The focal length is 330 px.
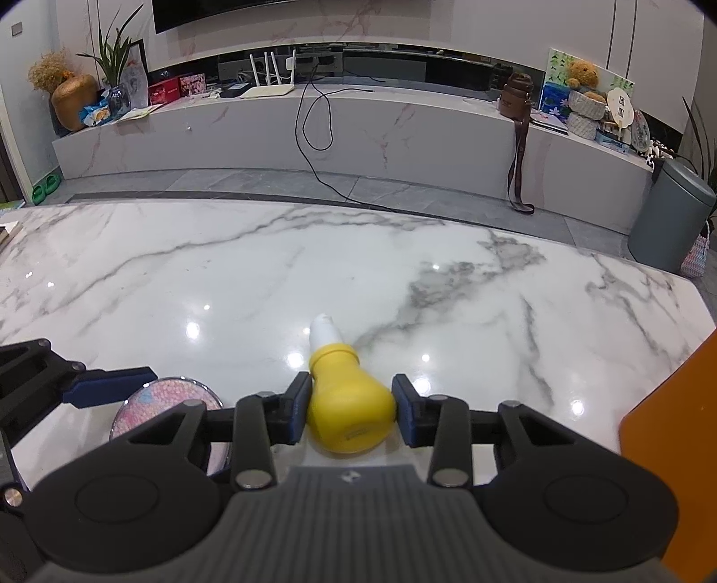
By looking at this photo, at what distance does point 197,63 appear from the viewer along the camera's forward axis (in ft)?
3.748

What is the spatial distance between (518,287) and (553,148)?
3.161 ft

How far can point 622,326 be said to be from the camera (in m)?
0.188

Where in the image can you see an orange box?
[672, 449]

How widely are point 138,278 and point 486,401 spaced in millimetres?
253

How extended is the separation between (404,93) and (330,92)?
0.839ft

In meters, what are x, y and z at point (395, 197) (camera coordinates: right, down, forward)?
(0.131, -0.340, 1.047)

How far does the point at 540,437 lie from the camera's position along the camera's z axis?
0.071 metres

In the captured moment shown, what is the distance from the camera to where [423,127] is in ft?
3.107

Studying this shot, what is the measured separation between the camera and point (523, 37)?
788 mm

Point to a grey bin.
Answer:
(668, 215)

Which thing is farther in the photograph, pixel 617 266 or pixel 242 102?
pixel 242 102

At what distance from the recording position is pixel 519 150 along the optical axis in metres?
0.897

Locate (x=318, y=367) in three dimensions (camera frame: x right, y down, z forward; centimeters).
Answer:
(-1.5, 2.7, 13.8)

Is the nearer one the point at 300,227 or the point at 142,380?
the point at 142,380

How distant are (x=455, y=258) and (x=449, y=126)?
0.891 m

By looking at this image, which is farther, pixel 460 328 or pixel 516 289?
pixel 516 289

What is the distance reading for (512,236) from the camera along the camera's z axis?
0.836 feet

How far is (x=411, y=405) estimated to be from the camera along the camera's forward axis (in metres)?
0.104

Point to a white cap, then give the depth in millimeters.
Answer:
(324,332), 166 millimeters
